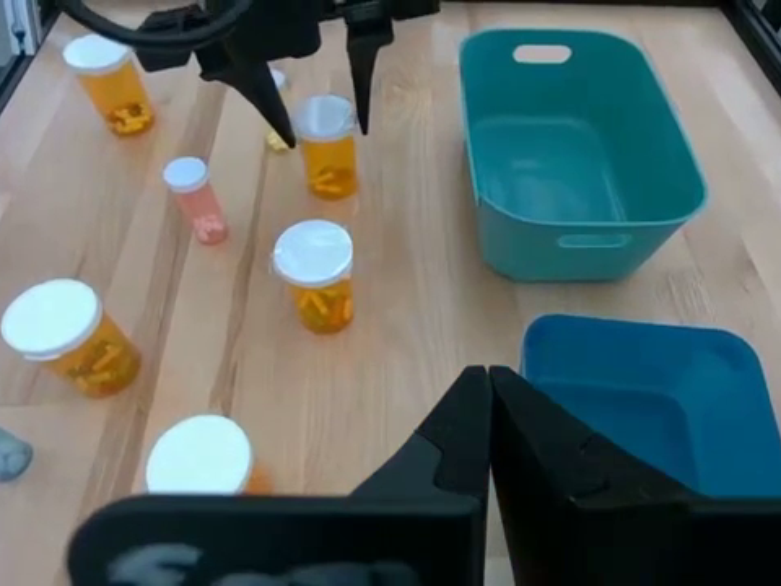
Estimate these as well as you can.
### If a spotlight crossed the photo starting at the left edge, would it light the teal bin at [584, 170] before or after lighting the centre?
after

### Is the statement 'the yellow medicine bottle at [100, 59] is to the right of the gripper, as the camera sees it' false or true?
false

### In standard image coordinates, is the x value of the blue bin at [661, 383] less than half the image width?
no

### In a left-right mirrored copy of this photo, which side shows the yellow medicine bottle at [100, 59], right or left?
right

